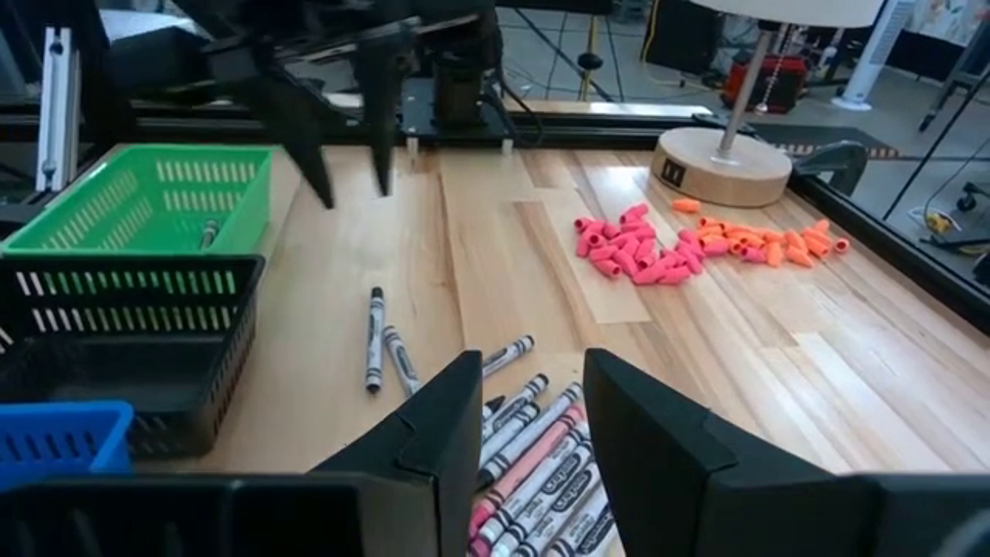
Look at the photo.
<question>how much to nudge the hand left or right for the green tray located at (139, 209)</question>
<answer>28.3 centimetres to the left</answer>
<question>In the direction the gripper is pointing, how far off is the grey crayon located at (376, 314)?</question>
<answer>20.6 centimetres</answer>
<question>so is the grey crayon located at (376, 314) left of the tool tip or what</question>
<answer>yes</answer>
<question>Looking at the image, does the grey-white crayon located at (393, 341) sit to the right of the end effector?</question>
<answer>no</answer>
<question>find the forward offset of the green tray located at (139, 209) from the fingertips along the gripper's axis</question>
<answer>28.5 centimetres</answer>
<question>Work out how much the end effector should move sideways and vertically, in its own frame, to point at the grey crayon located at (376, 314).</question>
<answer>8.6 centimetres to the left / 8.1 centimetres down</answer>
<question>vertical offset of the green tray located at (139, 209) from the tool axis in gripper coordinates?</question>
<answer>2.8 centimetres down</answer>
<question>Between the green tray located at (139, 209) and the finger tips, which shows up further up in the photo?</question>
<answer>the green tray located at (139, 209)</answer>
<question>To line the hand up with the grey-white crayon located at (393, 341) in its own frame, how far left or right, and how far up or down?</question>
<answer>7.2 centimetres to the left / 8.9 centimetres down</answer>
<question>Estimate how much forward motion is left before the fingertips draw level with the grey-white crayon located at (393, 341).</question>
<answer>18.5 centimetres</answer>
